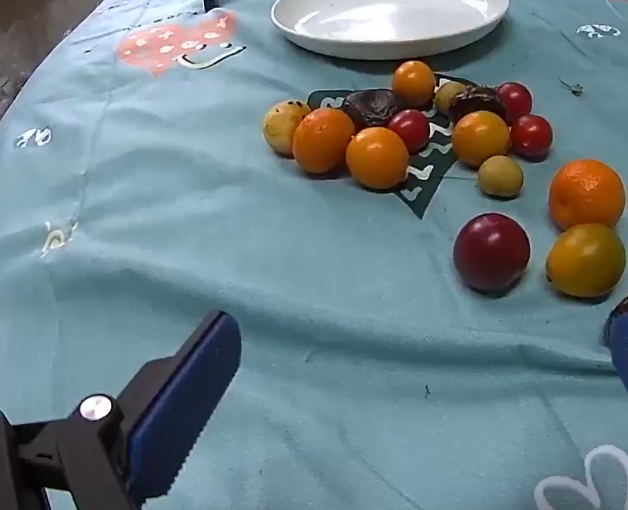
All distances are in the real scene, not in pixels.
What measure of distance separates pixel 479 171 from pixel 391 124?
0.07 m

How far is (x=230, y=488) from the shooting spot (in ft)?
0.57

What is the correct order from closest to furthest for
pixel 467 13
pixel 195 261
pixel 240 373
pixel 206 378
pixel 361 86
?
1. pixel 206 378
2. pixel 240 373
3. pixel 195 261
4. pixel 361 86
5. pixel 467 13

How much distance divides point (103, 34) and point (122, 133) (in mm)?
289

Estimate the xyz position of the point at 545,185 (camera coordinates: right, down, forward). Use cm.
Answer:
(14.5, -4.2, 25.8)

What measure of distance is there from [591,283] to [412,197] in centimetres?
12.0

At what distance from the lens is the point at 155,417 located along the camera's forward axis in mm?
81

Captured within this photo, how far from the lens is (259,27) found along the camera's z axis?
0.47 metres

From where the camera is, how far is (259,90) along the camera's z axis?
382 mm

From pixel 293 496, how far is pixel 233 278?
12.6 cm

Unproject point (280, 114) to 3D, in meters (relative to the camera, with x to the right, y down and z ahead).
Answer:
(-0.025, -0.095, 0.305)

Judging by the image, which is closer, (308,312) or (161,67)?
(308,312)

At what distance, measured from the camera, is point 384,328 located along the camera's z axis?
21.1cm

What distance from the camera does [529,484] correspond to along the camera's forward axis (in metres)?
0.14

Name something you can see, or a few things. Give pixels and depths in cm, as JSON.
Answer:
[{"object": "fruits", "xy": [411, 135], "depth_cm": 28.7}, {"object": "white plate", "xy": [390, 12], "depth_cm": 45.0}, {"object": "worktop", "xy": [351, 416], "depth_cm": 18.9}]

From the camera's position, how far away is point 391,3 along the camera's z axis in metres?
0.47

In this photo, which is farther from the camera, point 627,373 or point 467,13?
point 467,13

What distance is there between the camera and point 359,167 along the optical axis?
0.883 ft
